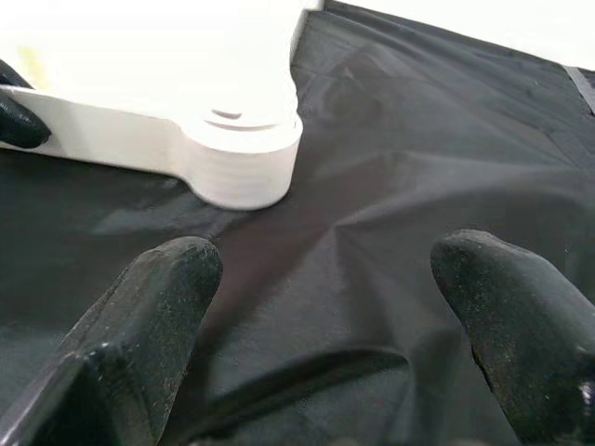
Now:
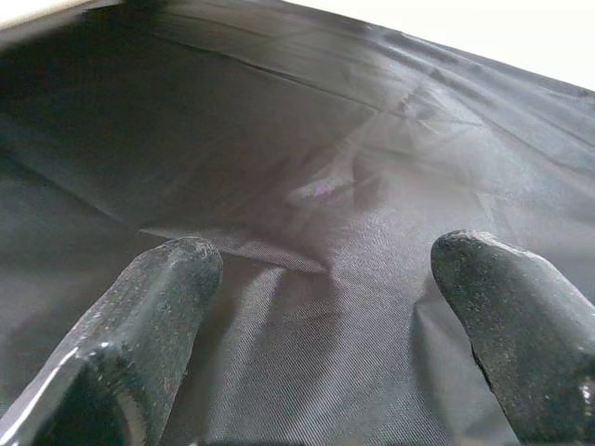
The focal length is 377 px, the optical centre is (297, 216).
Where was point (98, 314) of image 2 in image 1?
on the gripper
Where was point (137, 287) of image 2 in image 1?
on the gripper
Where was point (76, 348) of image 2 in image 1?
on the gripper
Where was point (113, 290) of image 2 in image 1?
on the gripper
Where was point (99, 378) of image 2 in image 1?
on the gripper
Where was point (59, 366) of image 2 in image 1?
on the gripper
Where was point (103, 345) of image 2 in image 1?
on the gripper
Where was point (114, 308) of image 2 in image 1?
on the gripper
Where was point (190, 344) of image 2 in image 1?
on the gripper
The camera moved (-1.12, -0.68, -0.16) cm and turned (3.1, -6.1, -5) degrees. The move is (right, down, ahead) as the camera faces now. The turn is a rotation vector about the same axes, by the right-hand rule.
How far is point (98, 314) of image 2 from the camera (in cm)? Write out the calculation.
In image 1: it moves with the camera, so can't triangulate
Depth by eye ≈ 6.3 cm
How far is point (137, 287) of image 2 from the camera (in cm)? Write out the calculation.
In image 1: it moves with the camera, so can't triangulate
Depth by eye ≈ 6.9 cm
